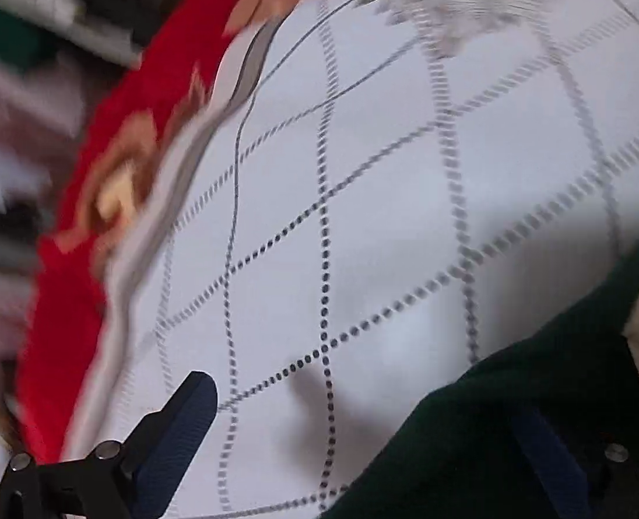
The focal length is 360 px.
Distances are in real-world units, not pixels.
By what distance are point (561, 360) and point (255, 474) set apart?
0.444ft

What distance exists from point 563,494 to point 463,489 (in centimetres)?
3.1

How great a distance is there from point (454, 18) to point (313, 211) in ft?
0.414

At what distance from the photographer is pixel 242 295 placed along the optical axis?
0.172 metres

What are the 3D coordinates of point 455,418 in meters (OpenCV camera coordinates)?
(0.040, 0.047, 0.094)

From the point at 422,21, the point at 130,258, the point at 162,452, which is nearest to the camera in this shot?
the point at 162,452

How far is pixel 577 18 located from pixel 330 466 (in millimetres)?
231

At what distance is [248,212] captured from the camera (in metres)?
0.186

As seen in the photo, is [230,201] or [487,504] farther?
[230,201]

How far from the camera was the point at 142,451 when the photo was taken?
0.069 meters

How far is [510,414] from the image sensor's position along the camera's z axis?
0.292 feet

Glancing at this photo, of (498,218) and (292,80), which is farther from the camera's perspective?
(292,80)

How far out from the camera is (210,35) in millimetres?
286

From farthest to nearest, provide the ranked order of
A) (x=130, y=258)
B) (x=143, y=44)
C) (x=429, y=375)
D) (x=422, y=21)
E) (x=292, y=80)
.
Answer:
(x=143, y=44) > (x=130, y=258) > (x=292, y=80) > (x=422, y=21) > (x=429, y=375)

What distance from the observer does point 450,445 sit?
0.294ft

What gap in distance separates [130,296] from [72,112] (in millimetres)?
1141

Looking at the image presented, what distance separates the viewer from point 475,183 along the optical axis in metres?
0.122

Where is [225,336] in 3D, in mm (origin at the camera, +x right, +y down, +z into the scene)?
(-47, 38, 172)

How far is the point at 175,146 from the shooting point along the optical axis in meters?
0.253

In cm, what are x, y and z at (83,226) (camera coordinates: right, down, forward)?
(-24.4, -3.5, 31.2)

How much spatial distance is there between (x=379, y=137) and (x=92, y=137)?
42.4cm

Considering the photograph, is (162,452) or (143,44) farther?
(143,44)

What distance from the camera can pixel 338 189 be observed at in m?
0.156
